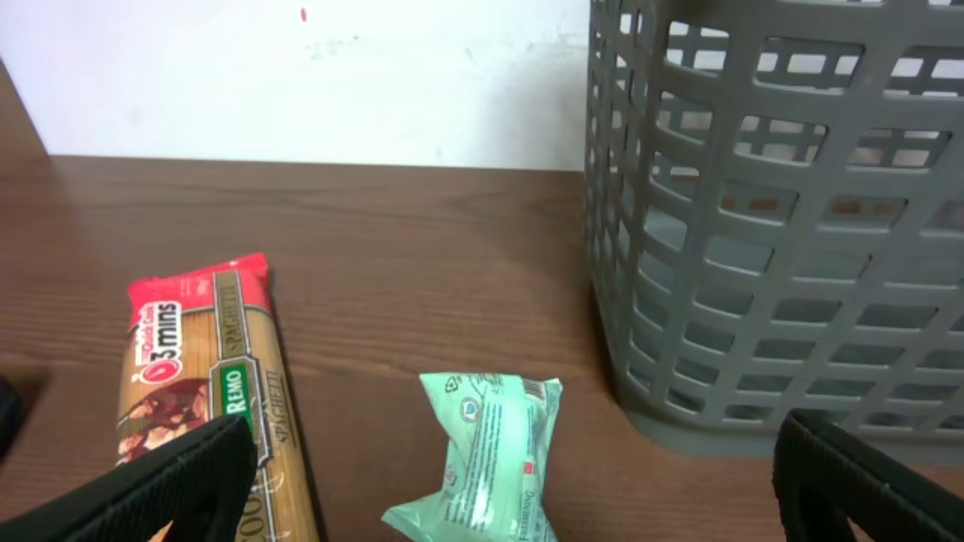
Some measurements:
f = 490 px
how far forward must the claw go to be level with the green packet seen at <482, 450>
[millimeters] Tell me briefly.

Approx. 93 mm.

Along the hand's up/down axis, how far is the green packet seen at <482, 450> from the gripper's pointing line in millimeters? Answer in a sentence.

Offset is 99 mm down.

